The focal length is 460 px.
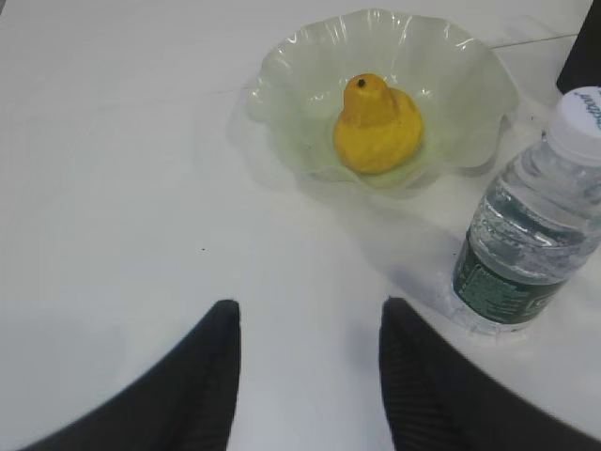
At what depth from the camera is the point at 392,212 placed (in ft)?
1.242

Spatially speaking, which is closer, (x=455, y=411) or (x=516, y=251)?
(x=455, y=411)

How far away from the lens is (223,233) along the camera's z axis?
14.94 inches

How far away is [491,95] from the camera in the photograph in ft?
1.281

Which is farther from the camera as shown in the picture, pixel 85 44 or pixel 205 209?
pixel 85 44

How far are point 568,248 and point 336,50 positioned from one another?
0.300 m

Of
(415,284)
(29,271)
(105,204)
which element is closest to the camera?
(415,284)

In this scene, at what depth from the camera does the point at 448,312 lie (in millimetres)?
326

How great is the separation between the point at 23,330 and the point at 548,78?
1.679 ft

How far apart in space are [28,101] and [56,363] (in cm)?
30.3

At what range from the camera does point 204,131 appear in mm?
450

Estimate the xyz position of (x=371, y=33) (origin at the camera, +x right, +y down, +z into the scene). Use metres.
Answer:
(0.069, -0.172, 0.452)

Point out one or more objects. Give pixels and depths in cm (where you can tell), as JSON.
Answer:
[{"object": "pale green plate", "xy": [292, 66], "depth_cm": 43.6}, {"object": "yellow pear", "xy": [377, 127], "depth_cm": 35.7}, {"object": "water bottle", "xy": [535, 226]}]

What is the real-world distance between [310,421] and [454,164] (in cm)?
21.1

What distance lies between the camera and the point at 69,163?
1.437 ft

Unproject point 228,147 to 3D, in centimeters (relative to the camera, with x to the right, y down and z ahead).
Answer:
(-6.8, -6.0, 43.6)

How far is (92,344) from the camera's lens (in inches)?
13.12

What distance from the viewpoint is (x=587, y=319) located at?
0.316 m
